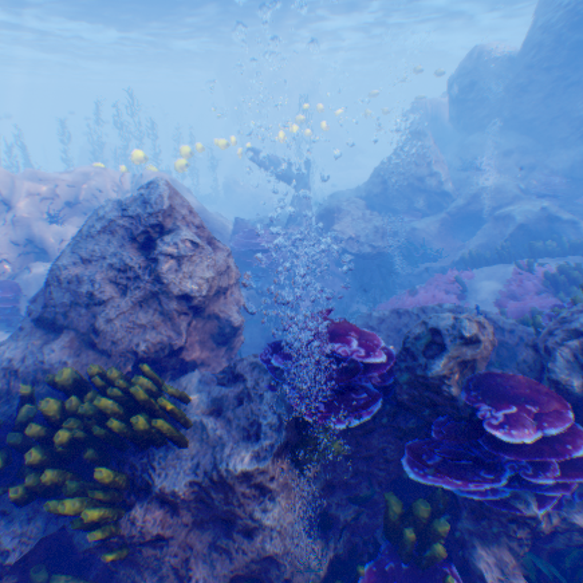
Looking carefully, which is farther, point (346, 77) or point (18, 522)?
point (346, 77)

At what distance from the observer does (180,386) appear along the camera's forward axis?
4.86 m

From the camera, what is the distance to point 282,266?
13.7 meters

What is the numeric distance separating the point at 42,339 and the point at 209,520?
2.93m

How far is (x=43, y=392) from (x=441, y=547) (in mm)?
4406

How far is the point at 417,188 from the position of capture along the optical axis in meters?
16.4

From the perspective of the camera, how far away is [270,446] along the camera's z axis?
13.7 ft

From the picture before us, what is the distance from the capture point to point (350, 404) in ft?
13.5

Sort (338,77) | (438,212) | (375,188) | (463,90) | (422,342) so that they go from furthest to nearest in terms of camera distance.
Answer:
(338,77), (463,90), (375,188), (438,212), (422,342)

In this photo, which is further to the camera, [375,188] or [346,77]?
[346,77]

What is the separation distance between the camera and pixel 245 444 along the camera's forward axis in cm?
421

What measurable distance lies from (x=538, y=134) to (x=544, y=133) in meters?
0.31

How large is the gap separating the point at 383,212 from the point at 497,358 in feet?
39.2

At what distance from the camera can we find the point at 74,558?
487cm

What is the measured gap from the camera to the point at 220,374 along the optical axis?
5.04 m

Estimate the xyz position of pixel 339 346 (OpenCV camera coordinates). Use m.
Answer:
(0.47, 0.50, 4.18)

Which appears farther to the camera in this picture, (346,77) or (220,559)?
(346,77)

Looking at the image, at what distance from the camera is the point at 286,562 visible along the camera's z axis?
14.4 ft

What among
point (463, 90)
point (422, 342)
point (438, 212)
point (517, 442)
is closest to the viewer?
point (517, 442)

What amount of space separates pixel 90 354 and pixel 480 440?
14.1ft

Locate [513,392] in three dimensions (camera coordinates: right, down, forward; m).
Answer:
(2.09, 0.92, 4.11)

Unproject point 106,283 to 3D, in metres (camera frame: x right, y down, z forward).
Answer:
(-2.27, -0.13, 5.30)

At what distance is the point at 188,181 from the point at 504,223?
37436 mm
